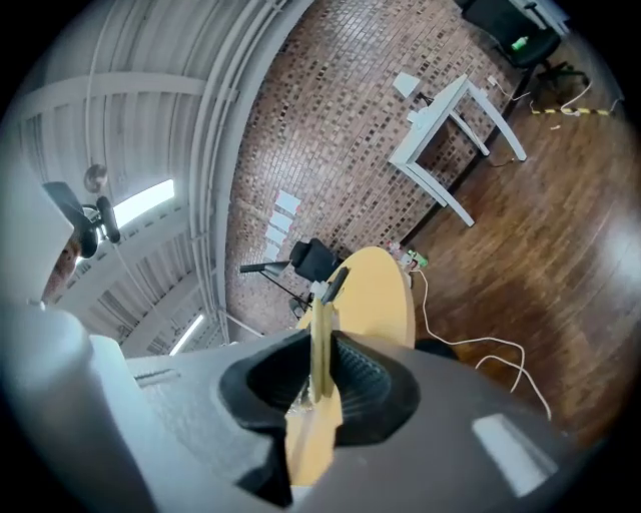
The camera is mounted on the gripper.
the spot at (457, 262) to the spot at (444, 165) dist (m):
1.01
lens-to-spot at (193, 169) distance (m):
1.29
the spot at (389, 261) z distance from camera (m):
0.42
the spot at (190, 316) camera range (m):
3.25
